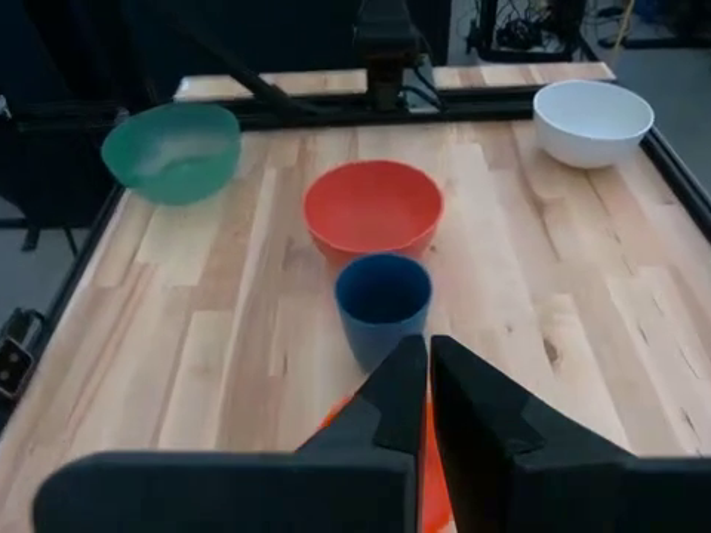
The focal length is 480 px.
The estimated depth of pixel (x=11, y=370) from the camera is 17.6 in.
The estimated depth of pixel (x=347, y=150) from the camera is 27.7 in.
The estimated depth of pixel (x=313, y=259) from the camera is 21.9 in.
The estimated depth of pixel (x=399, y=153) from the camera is 27.2 in.
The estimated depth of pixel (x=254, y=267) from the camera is 21.8 in.
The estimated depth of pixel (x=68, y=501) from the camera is 1.4 in.
